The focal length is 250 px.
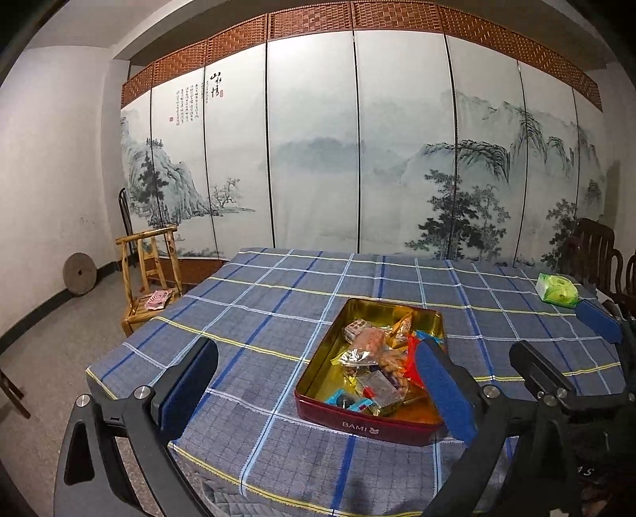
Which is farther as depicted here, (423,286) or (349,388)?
(423,286)

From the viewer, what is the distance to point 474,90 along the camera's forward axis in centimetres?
79.0

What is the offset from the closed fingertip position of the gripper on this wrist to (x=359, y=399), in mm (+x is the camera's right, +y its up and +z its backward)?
(52, -122, -135)

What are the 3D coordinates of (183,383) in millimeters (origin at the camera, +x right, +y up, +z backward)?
(-49, -42, -74)

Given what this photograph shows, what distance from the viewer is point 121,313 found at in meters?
1.598

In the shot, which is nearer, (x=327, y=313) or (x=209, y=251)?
(x=327, y=313)

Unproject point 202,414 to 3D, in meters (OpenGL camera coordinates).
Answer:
(-0.152, -0.192, -0.261)

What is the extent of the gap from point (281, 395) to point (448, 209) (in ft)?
3.830

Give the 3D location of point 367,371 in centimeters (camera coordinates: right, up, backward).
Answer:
(7.1, -14.1, -31.8)

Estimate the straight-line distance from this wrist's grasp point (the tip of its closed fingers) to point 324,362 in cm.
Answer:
25.0

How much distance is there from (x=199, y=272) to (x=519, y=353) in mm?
1912

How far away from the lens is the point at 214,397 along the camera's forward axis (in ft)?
0.953

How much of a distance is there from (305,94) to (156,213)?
1.411 m

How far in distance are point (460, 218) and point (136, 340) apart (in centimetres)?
137.8

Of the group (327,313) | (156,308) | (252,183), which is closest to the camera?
(327,313)

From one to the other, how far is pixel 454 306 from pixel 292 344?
36.2 cm

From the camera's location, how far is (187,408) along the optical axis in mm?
73

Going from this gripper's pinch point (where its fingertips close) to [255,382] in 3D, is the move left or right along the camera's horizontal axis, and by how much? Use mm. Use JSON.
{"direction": "left", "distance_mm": 88}

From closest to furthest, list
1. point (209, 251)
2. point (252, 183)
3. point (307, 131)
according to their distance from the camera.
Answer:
1. point (307, 131)
2. point (252, 183)
3. point (209, 251)

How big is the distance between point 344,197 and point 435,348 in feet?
3.958

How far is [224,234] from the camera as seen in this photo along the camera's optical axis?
5.075 feet

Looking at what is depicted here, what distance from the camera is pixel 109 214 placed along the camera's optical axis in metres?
2.079

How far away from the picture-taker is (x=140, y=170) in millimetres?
1459

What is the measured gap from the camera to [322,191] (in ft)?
4.079

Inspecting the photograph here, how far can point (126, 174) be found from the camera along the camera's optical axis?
4.940 feet

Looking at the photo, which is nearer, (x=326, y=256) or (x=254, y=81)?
(x=326, y=256)

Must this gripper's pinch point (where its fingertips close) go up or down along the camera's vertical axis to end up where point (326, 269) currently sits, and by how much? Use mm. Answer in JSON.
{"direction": "up", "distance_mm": 37}
